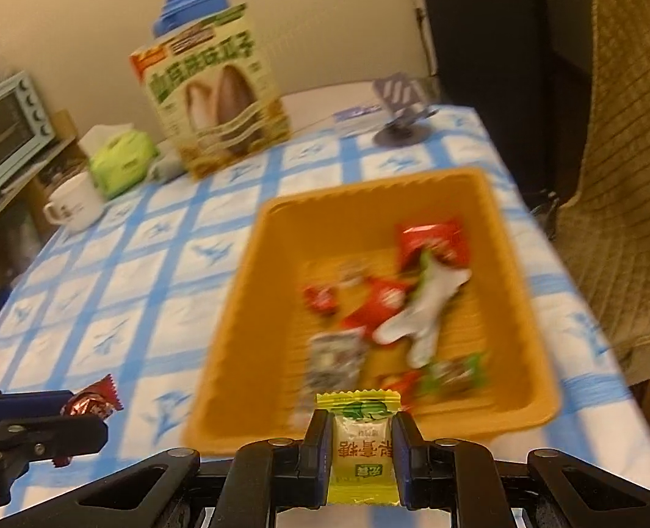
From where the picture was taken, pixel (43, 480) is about 33 cm away.
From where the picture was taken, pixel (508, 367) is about 26 cm away.
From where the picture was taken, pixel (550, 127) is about 103 cm away.
